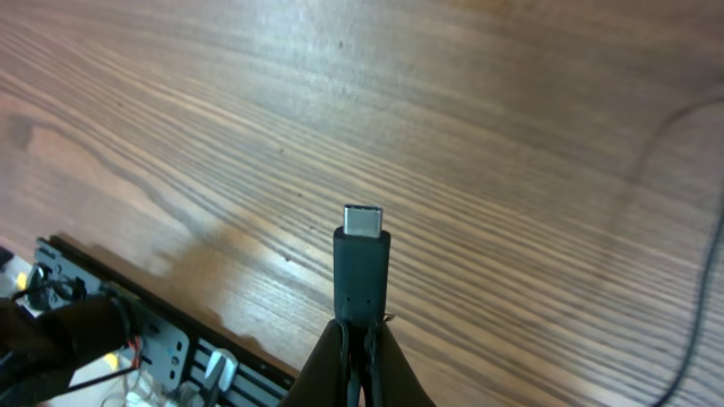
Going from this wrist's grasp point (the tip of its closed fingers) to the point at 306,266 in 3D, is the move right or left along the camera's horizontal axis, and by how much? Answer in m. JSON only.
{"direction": "left", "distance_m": 0.047}

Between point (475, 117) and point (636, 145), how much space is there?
104 millimetres

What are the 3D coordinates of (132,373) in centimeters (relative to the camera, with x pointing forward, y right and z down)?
(37.3, -23.1, 17.6)

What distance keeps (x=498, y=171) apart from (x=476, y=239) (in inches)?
2.10

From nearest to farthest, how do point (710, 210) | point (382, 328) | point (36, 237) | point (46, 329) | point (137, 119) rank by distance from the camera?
1. point (382, 328)
2. point (710, 210)
3. point (46, 329)
4. point (137, 119)
5. point (36, 237)

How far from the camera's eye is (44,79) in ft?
1.375

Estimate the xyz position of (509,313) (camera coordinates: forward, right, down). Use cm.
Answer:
(27.7, 11.5, 8.4)

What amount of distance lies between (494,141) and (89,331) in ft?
1.287

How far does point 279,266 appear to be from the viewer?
0.340m

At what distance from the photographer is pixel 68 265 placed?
0.403 m

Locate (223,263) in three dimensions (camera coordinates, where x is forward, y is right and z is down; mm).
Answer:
(362, -133, 61)

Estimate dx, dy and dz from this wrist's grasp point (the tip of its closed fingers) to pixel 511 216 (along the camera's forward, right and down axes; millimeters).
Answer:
(174, 113, -25)

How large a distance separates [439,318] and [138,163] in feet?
1.111

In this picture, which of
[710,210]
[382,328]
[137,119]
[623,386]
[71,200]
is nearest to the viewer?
[382,328]

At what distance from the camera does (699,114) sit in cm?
22.6

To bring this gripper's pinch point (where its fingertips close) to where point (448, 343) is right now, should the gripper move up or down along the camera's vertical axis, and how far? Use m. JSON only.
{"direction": "down", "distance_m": 0.079}

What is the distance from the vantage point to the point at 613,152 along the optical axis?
243mm

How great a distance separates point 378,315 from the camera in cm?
8.9

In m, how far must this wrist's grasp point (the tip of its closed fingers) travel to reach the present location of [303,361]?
0.279

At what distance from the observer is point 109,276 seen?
0.406 metres

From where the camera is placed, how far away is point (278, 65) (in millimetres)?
317

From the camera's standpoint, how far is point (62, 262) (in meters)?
0.406

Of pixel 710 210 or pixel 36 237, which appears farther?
pixel 36 237

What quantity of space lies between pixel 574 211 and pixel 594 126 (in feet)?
0.195

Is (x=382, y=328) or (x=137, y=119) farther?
(x=137, y=119)

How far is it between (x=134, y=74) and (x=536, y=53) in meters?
0.375

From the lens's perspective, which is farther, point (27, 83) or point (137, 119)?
point (27, 83)
